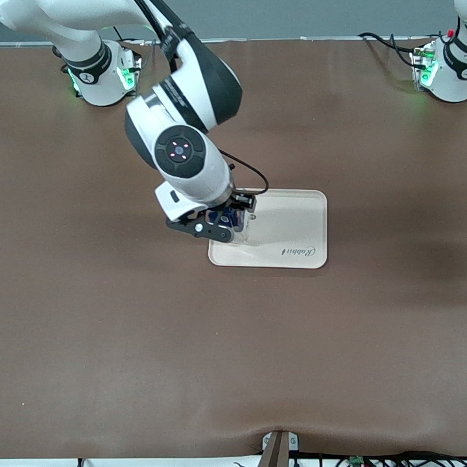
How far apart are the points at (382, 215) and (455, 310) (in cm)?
29.8
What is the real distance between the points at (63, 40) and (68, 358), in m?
0.78
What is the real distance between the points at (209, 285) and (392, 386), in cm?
50.2
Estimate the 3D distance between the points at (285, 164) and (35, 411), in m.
0.87
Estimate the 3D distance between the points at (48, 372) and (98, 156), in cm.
58.9
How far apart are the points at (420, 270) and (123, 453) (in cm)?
82.2
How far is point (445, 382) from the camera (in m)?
0.99
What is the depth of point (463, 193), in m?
1.16
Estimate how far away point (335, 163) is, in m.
1.20
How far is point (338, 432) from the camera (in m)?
0.95
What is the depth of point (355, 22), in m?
2.40
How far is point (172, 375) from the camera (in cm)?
101.2
